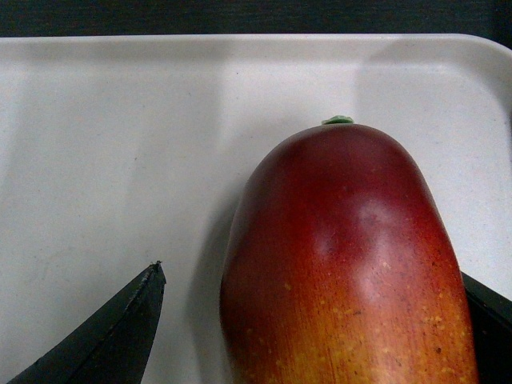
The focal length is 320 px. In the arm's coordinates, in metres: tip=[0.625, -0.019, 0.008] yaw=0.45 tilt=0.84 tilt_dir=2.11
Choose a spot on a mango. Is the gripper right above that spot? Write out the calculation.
Mango: pixel (349, 265)
Where the gripper would land: (291, 271)
Offset right in the image ≈ 0.013 m
Offset up in the image ≈ -0.002 m
Image right, in the arm's axes = (cos(yaw), sin(yaw)) = (cos(0.45), sin(0.45)) = (0.900, 0.435)
Image up, in the arm's axes = (-sin(yaw), cos(yaw)) = (-0.435, 0.900)
Move = offset right · image right + offset up · image up = 0.013 · (0.900, 0.435) + (-0.002) · (-0.435, 0.900) = (0.013, 0.004) m
New position = tip + move = (0.625, -0.019) + (0.013, 0.004) = (0.638, -0.015) m
Distance to move = √(0.013² + 0.004²) = 0.014 m
Lined up (within 0.02 m)? 0.014 < 0.02, so yes
